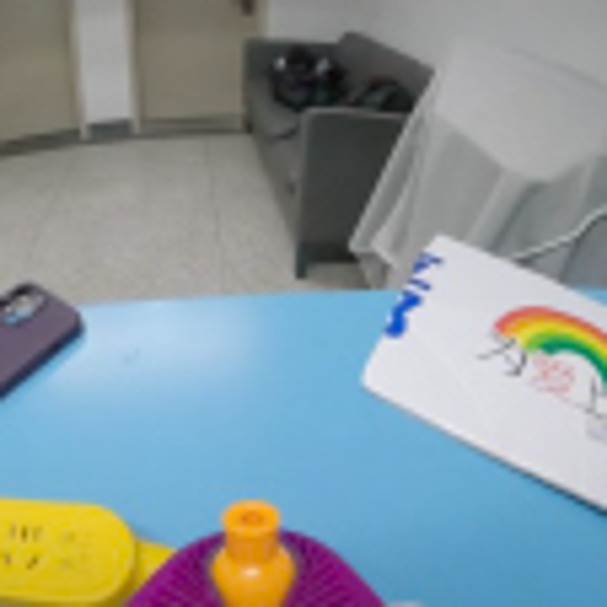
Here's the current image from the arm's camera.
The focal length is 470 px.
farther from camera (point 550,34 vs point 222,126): Point 222,126.
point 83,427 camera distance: 0.8ft.
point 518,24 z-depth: 4.7ft.
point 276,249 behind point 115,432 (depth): 5.8ft.
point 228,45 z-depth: 9.6ft.
